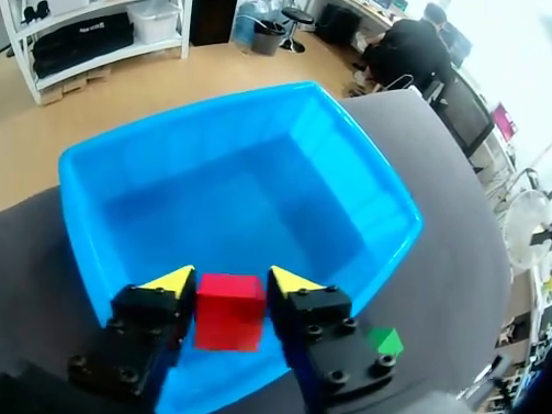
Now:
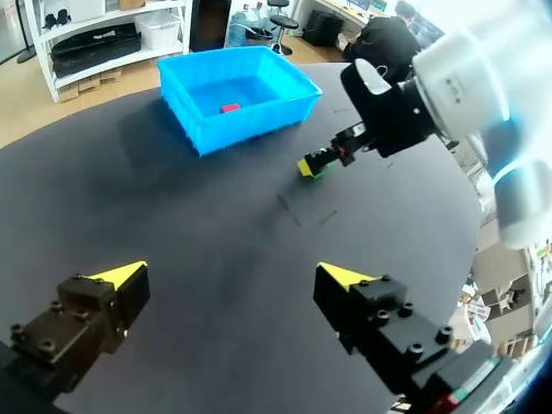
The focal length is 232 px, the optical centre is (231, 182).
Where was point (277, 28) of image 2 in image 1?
[289, 21]
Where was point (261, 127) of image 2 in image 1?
hidden
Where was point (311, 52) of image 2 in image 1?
[323, 49]
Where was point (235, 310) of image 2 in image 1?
out of view
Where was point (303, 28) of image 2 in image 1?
[316, 22]
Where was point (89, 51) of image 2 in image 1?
[72, 47]
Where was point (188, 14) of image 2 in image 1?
[188, 3]
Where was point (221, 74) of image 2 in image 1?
[221, 144]
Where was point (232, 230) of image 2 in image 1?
out of view
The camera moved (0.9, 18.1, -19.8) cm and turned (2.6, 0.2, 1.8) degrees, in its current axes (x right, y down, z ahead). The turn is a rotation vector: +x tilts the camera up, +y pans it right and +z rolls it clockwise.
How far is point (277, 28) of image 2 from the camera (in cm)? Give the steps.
Match in image 1: (289, 21)
Lens distortion: too large to triangulate
Estimated depth ≈ 193.7 cm
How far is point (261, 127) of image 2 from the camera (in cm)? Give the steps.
Match in image 1: hidden, so can't triangulate
Estimated depth ≈ 34.3 cm
